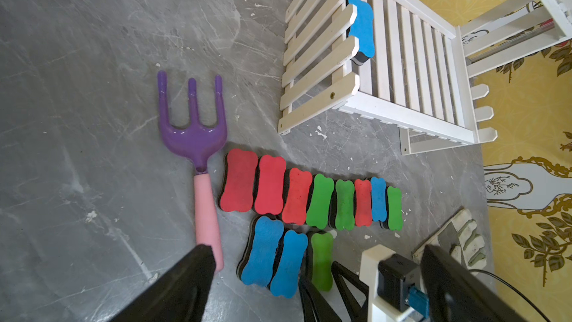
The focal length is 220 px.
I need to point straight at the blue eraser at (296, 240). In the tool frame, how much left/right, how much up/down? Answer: Move 2.3cm left and 17.1cm down.
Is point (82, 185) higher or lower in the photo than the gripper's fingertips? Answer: Point (82, 185) is higher in the photo.
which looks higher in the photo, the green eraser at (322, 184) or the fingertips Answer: The green eraser at (322, 184) is higher in the photo.
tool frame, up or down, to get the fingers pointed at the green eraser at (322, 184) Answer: You'd move down.
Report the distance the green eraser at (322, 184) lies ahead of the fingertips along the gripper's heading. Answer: I'd say 20.8cm.
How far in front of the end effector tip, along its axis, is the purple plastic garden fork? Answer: The purple plastic garden fork is 17.1cm ahead.
